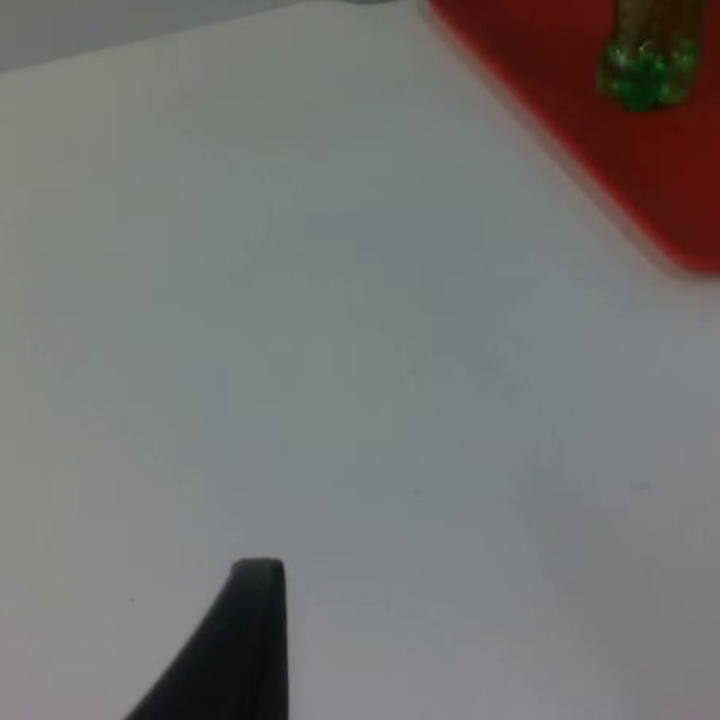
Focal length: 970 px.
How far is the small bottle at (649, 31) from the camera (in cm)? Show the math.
True span ≈ 5.3 cm
Opposite edges: (614, 26), (699, 39)
Span in the image = √((699 − 614)² + (39 − 26)²) = 86 px
Distance from the camera = focal length × true span ÷ span in the image = 970 × 5.3 ÷ 86 = 59.8 cm
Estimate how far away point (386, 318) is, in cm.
53.4
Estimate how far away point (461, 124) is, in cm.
63.9
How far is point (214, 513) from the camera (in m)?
0.463
